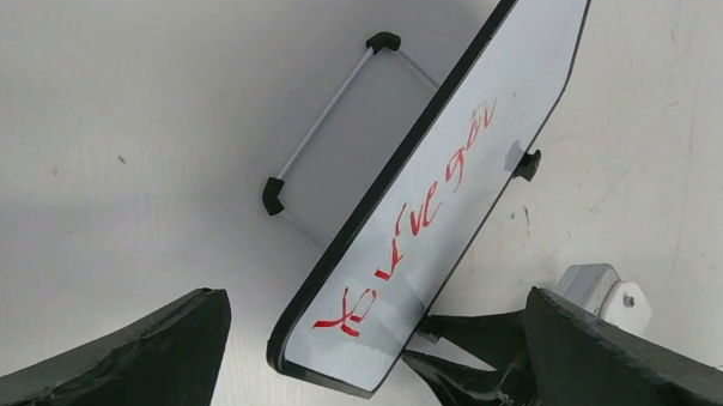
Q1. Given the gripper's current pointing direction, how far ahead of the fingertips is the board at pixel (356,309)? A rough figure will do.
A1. 5 cm.

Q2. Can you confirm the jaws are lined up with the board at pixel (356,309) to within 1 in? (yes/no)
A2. No.

